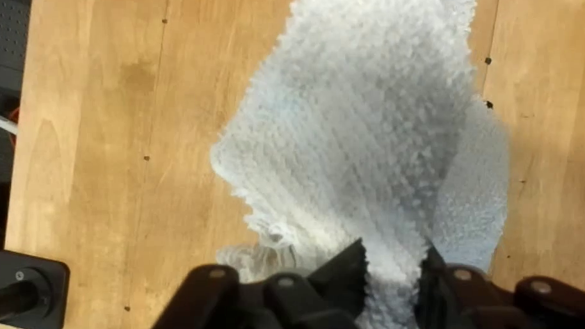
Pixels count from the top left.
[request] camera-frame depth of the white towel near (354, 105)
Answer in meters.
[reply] The depth is 0.158 m.
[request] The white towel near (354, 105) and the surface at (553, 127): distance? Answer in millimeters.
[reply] It's about 313 mm.
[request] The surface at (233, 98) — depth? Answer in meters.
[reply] I'd say 0.455 m.
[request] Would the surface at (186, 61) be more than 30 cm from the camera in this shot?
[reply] yes
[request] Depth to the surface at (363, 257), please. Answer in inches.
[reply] Roughly 5.6 in.
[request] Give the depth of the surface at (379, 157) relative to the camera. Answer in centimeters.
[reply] It's 15.4 cm away.
